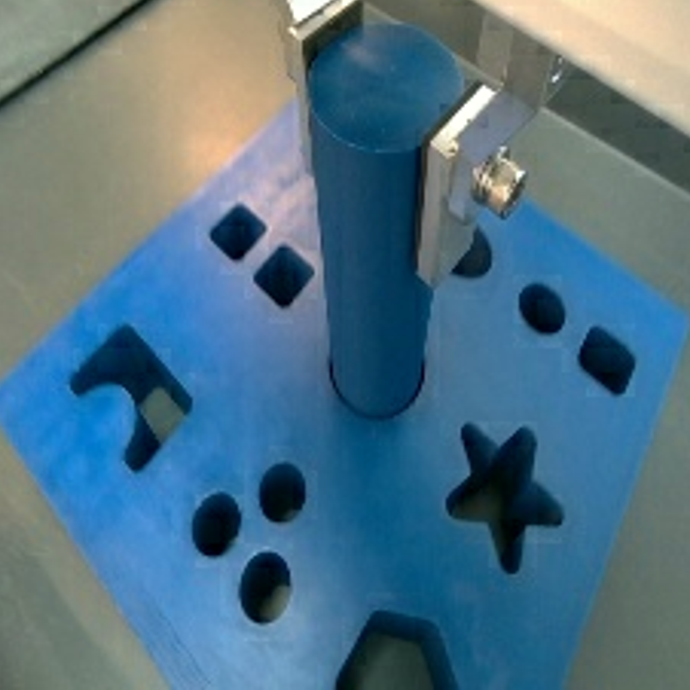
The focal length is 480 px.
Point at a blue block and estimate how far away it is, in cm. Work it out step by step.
Location: (551, 374)
Edge pixels: (59, 327), (608, 549)
Span in the image = sqrt((608 - 59)**2 + (549 - 327)**2) = 592 px
True span ~ 24.1 cm
Distance = focal length * true span / span in the image = 480 * 24.1 / 592 = 19.5 cm
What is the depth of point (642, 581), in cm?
22.0
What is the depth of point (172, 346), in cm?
21.2
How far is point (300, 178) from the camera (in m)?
0.258
